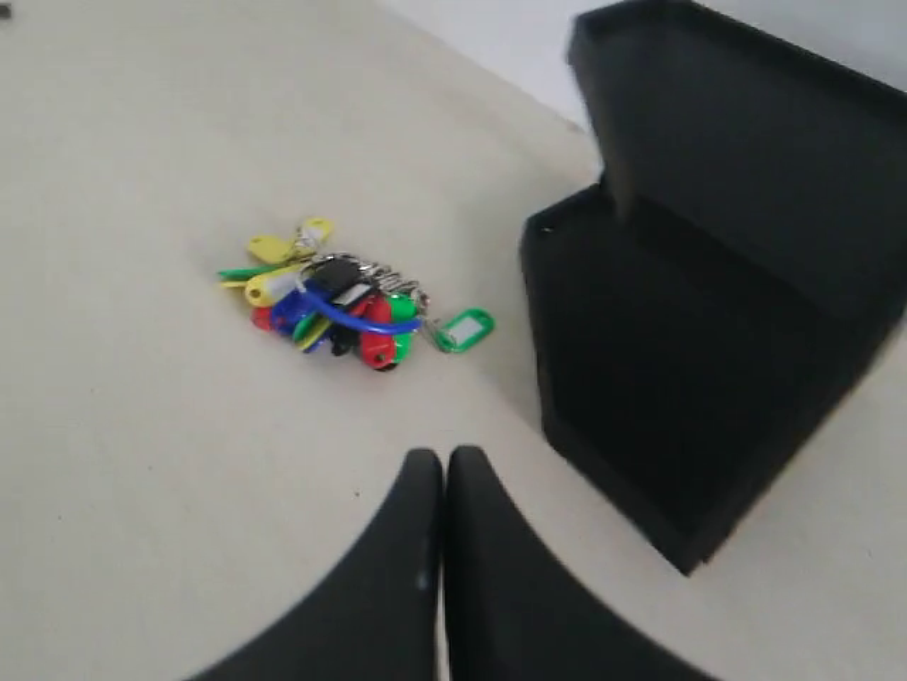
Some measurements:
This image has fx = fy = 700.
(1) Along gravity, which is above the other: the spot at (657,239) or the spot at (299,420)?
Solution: It's the spot at (657,239).
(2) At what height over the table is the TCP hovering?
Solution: The drop is 9.2 inches.
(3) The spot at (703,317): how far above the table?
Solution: It's 0.7 inches up.
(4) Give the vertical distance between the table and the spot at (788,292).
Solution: Its height is 7.1 inches.
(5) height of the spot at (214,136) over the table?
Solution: Its height is 0.0 inches.
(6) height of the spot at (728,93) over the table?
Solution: It's 7.0 inches up.
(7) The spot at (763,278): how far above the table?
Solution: Its height is 7.0 inches.
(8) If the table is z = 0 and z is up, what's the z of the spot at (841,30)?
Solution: It's 7.3 inches up.
